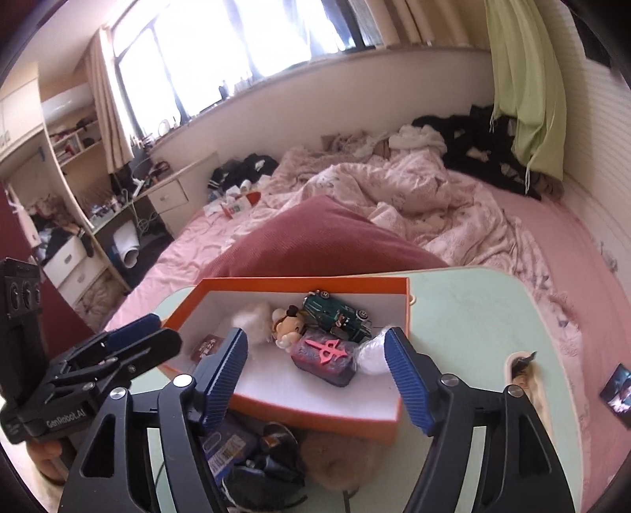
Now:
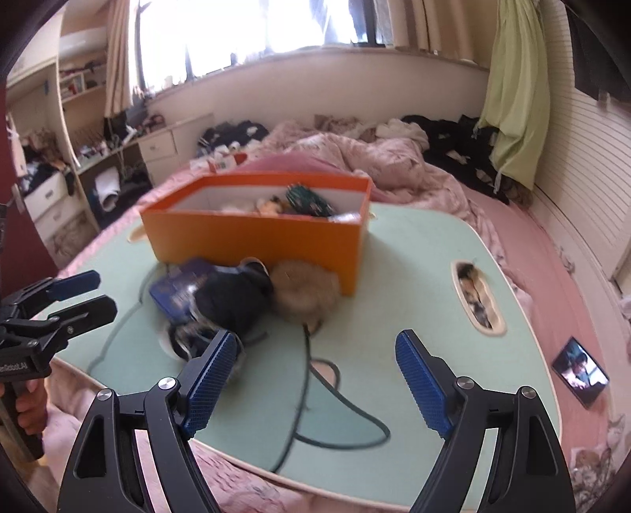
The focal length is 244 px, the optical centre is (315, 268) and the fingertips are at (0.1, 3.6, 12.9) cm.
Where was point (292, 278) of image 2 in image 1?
[324, 453]
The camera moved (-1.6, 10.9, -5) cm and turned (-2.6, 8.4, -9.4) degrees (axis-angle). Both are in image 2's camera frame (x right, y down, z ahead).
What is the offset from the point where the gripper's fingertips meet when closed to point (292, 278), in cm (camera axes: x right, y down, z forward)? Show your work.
In image 1: (324, 453)
Lens distortion: too large to triangulate
Estimated depth ≈ 18.1 cm
Right of the camera = (x - centre x) * depth / focal length = (292 - 315) * 18.1 / 244 = -1.7 cm
Down from the camera = (y - centre y) * depth / focal length = (278 - 268) * 18.1 / 244 = 0.7 cm
From the fingertips = (right, down, depth) - fingertips = (-1.7, 0.7, 18.1) - (0.1, 3.6, 12.9) = (-1.8, -2.9, 5.2) cm
Is that point where the fingertips would close? no
